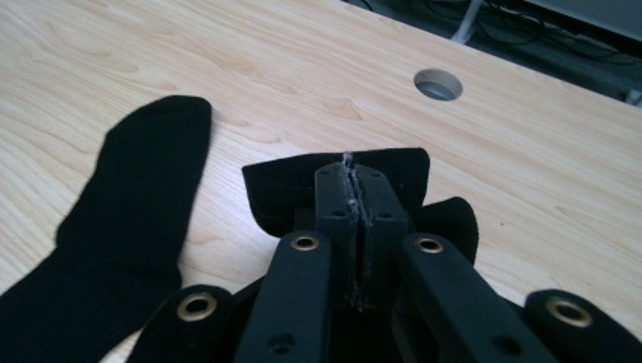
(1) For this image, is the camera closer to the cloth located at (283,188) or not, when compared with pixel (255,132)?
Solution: Yes
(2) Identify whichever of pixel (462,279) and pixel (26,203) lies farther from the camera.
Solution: Pixel (26,203)
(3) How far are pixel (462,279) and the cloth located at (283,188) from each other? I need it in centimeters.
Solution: 9.6 centimetres
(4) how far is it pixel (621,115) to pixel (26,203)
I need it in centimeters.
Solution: 52.0 centimetres
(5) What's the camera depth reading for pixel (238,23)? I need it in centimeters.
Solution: 37.3 centimetres
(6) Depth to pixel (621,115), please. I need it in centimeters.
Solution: 32.3 centimetres
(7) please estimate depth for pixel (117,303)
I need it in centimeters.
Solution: 19.6 centimetres
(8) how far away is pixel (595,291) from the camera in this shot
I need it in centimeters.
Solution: 21.9 centimetres
